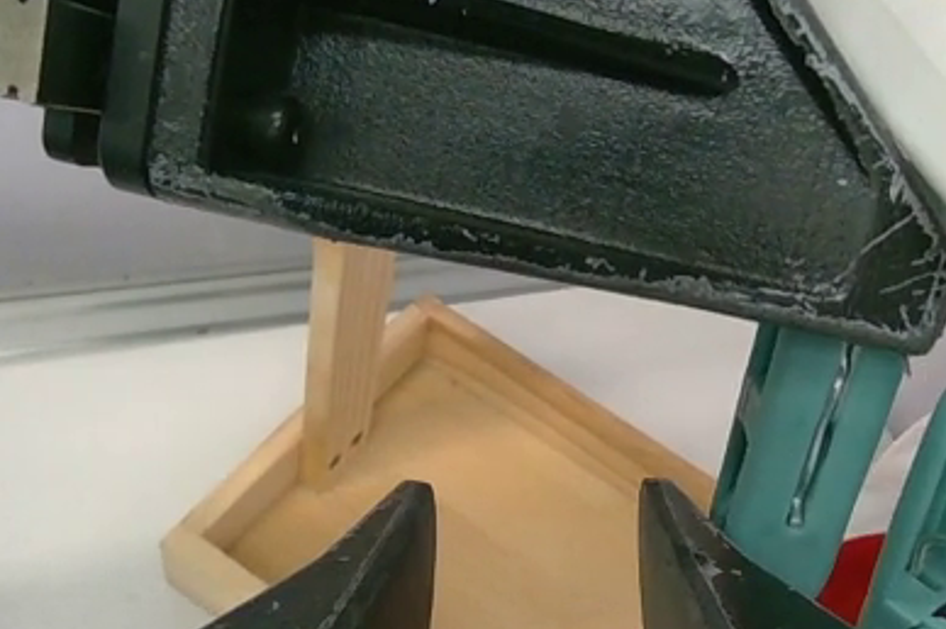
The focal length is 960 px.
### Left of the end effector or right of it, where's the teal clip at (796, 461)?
right

